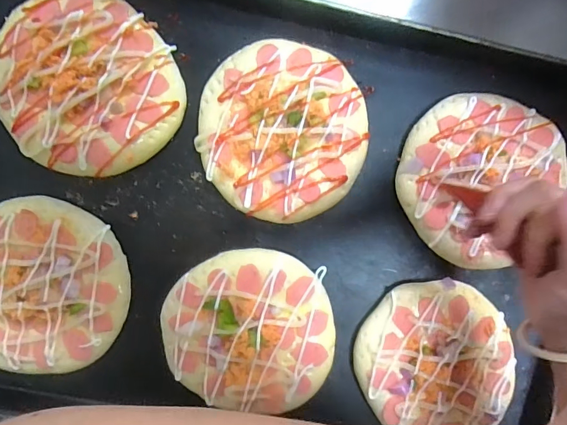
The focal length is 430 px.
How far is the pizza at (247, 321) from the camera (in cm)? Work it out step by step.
Edges: (160, 328), (335, 328)
True span: about 15.7 cm
Apparent span = 335 - 160 = 175 px
Distance = focal length * true span / apparent span = 430 * 15.7 / 175 = 38.6 cm
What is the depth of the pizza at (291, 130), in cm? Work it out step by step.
Edges: (281, 38), (281, 223)
True span: about 16.1 cm
Apparent span = 223 - 38 = 185 px
Distance = focal length * true span / apparent span = 430 * 16.1 / 185 = 37.4 cm
